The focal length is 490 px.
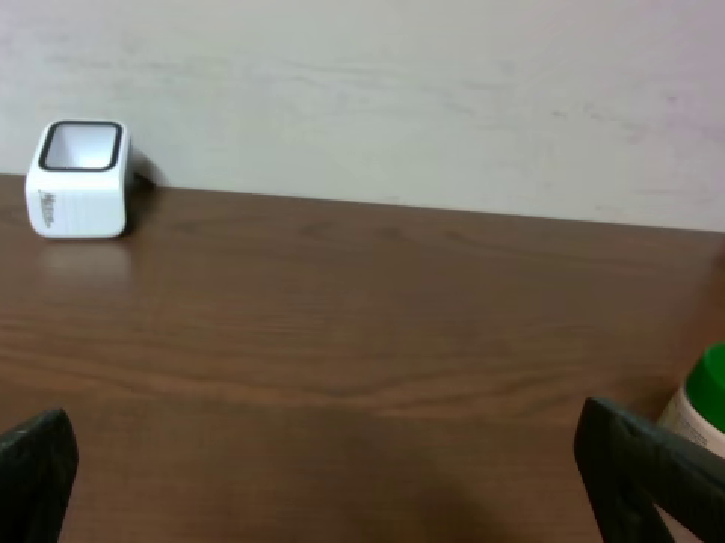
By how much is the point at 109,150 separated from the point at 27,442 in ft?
1.538

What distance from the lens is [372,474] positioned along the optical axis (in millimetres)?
285

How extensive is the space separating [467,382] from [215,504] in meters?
0.195

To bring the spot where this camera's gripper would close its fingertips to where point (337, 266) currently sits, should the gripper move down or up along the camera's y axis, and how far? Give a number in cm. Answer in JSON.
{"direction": "up", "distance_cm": 4.0}

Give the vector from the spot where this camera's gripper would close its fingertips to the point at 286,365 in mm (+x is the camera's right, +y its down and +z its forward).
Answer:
(-47, 34, 259)

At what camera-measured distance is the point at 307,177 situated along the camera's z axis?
59.7cm

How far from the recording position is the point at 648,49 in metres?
0.558

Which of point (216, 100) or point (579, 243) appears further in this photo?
point (579, 243)

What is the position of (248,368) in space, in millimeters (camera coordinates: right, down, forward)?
(-82, 70, 345)

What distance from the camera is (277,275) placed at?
17.85 inches

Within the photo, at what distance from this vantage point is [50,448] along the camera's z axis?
0.078 m

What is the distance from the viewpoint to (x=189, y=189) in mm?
594

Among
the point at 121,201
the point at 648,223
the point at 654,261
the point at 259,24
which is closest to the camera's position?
the point at 121,201

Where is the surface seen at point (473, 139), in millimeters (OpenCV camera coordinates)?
(131, -157, 594)

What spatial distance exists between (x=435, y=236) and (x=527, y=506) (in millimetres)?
334

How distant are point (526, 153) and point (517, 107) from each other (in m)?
0.058

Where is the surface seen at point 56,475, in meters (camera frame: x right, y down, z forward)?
(-0.053, 0.035, 0.080)

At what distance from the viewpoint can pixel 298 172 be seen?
59.2 cm

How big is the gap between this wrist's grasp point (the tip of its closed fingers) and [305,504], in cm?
19.3

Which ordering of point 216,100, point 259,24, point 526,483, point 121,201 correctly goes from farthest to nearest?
point 216,100 > point 259,24 > point 121,201 > point 526,483

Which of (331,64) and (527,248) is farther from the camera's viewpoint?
(527,248)

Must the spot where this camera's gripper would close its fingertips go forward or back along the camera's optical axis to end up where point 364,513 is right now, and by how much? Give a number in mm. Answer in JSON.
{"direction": "forward", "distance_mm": 169}

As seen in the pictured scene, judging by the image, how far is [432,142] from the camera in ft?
1.939

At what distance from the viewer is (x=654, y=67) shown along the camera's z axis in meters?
0.569

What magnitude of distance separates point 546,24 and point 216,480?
1.772 feet

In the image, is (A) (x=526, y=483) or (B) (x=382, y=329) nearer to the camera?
(A) (x=526, y=483)

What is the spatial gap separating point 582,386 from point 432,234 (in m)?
0.244
